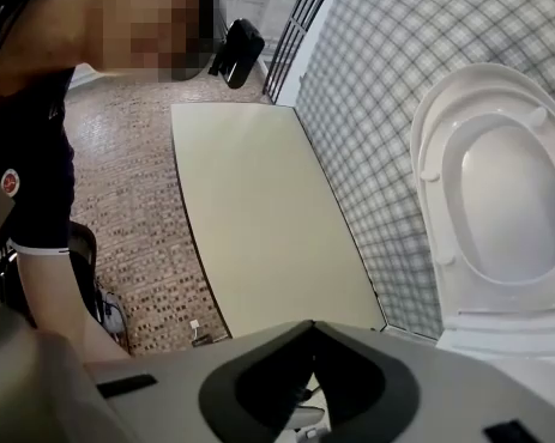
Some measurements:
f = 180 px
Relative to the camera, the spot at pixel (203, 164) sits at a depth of 0.938 meters.
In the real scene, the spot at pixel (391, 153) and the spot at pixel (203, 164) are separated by 0.903 meters, point to point.
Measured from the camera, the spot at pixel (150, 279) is 2.010 meters away.
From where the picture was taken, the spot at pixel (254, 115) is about 1.140 meters away.
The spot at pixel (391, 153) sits 0.625 meters from the camera.
